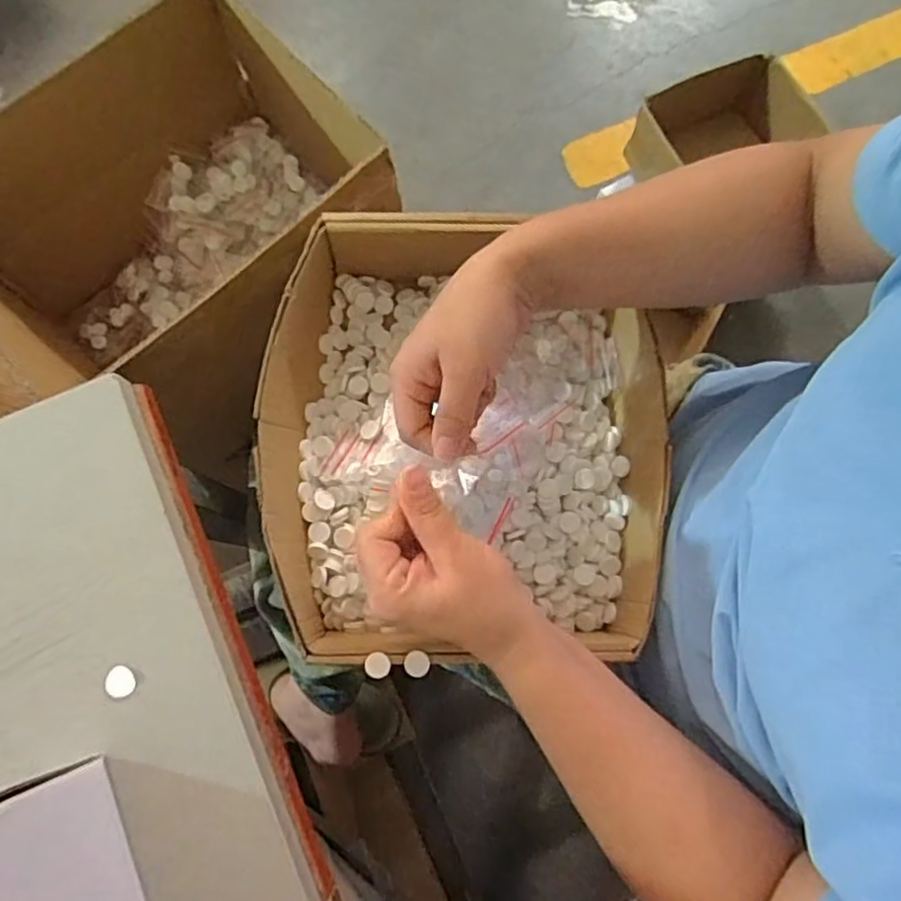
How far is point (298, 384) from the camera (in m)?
0.397
